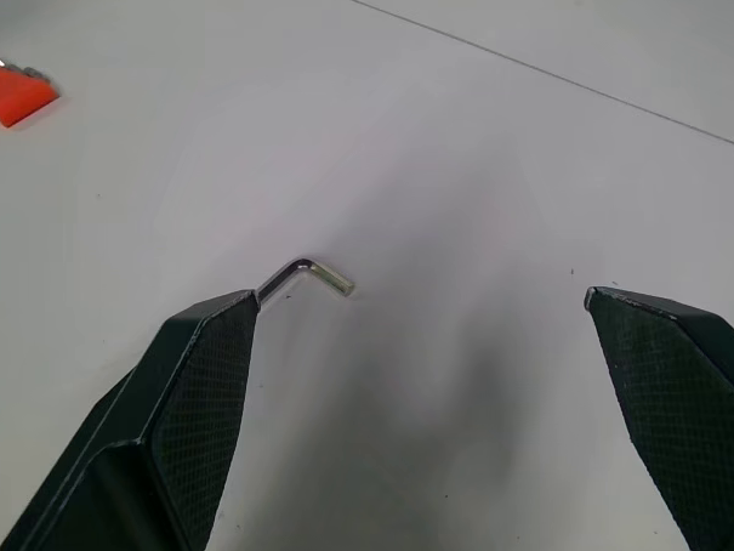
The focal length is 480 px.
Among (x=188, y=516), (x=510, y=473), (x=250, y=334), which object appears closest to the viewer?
(x=188, y=516)

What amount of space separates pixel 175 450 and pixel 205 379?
1.2 centimetres

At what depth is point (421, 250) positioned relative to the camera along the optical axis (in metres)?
0.195

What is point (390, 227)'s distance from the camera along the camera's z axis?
7.90 inches

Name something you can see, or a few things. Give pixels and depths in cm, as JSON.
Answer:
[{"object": "holder", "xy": [12, 92], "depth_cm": 21.9}]

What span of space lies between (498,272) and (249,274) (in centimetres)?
9.7

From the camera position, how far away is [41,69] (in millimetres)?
237

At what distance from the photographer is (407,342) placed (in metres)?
0.171

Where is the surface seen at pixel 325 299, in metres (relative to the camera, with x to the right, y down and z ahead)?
(-0.015, 0.009, 0.178)

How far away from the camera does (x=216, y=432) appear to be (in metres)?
0.075

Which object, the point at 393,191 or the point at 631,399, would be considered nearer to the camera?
the point at 631,399

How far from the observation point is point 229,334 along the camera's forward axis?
0.084 metres

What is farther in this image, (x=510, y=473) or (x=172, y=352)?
(x=510, y=473)

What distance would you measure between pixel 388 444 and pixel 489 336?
54 mm

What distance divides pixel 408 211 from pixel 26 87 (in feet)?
0.623

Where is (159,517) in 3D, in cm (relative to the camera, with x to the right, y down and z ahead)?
(-2.7, 3.1, 6.1)

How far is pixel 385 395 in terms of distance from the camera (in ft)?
0.521

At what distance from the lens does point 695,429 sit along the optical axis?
0.069 metres
